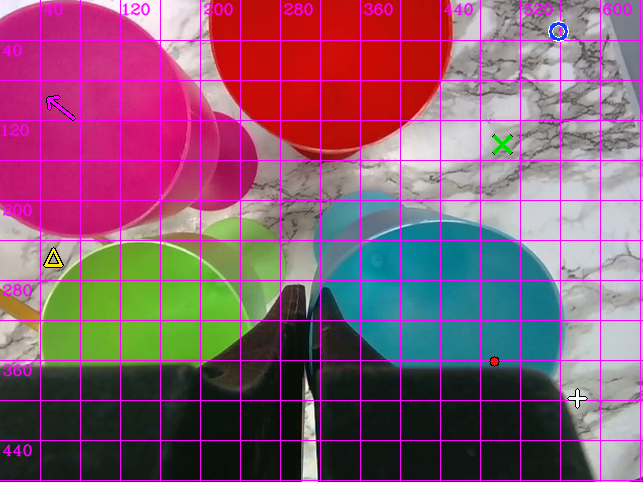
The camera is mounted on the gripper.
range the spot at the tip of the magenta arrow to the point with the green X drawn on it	28.7cm
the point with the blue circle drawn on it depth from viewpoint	29.4cm
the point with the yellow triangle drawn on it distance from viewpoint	31.6cm
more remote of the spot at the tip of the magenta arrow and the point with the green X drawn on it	the point with the green X drawn on it
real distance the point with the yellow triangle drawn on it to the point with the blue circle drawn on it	42.3cm
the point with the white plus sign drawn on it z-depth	32.8cm
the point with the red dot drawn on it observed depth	15.1cm
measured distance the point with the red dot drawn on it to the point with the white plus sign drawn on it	24.6cm
